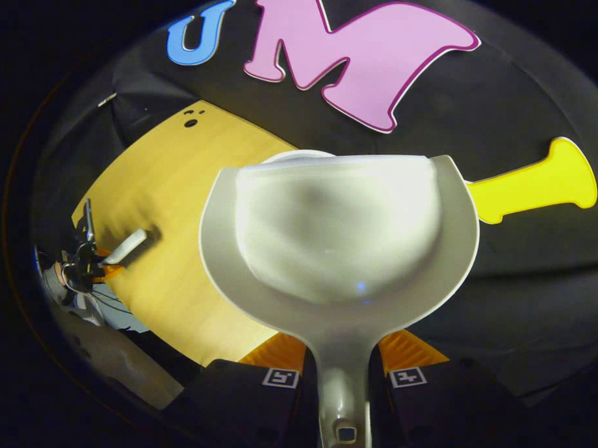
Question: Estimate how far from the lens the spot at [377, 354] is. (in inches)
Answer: 3.2 inches

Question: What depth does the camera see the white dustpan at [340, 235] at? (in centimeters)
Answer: 15.9 centimeters

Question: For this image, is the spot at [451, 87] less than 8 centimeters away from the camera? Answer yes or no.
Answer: no

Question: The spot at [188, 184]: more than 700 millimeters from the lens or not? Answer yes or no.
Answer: no

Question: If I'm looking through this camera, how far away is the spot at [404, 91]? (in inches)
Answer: 8.2 inches

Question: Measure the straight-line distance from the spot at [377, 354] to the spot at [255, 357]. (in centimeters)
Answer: 6.4 centimeters

